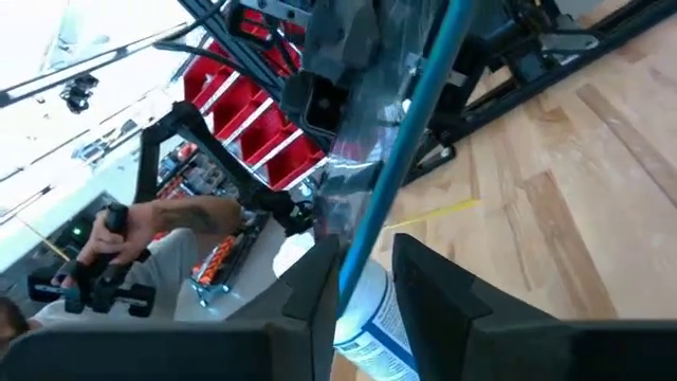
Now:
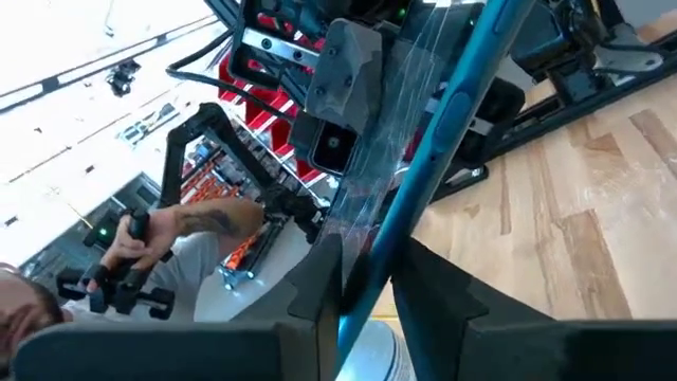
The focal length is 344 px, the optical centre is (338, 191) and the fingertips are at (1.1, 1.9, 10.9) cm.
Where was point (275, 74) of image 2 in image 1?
[267, 38]
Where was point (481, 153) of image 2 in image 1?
[457, 106]
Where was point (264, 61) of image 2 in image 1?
[258, 25]
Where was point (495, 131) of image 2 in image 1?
[469, 84]
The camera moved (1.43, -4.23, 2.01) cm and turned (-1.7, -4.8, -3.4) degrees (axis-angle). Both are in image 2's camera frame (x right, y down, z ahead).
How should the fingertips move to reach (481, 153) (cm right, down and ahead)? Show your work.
Same point in image 1: (457, 106)
Lens distortion: small
Corrected for the turn = (457, 106) rotated by (1.7, 4.8, 3.4) degrees = (497, 100)
Parallax in y = 100 - 153 = -53 px
Pixels from centre = 100 - 191 = -91 px
Depth = (focal length * move down - pixels from centre * move ahead) / parallax = (344 * (-4.23) - (-91) * 2.01) / (-53) = (-1455.12 - (-182.91)) / (-53) = -1272.21 / (-53) = 24.0 cm
Right of the camera = (x - centre x) * depth / focal length = (481 - 338) * 24.0 / 344 = 10.0 cm
Down from the camera = (y - centre y) * depth / focal length = (153 - 191) * 24.0 / 344 = -2.7 cm
Offset = (right, down, depth) - fingertips = (10.0, -2.7, 24.0) - (1.1, 1.9, 10.9) = (8.9, -4.6, 13.1) cm
Between the fingers? no
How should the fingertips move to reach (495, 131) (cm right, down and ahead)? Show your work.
Same point in image 1: (469, 84)
Lens distortion: small
Corrected for the turn = (469, 84) rotated by (1.7, 4.8, 3.4) degrees = (511, 78)
Parallax in y = 78 - 131 = -53 px
Pixels from centre = 78 - 191 = -113 px
Depth = (focal length * move down - pixels from centre * move ahead) / parallax = (344 * (-4.23) - (-113) * 2.01) / (-53) = (-1455.12 - (-227.13)) / (-53) = -1227.99 / (-53) = 23.2 cm
Right of the camera = (x - centre x) * depth / focal length = (495 - 338) * 23.2 / 344 = 10.6 cm
Down from the camera = (y - centre y) * depth / focal length = (131 - 191) * 23.2 / 344 = -4.0 cm
Offset = (right, down, depth) - fingertips = (10.6, -4.0, 23.2) - (1.1, 1.9, 10.9) = (9.5, -5.9, 12.3) cm
Between the fingers? no
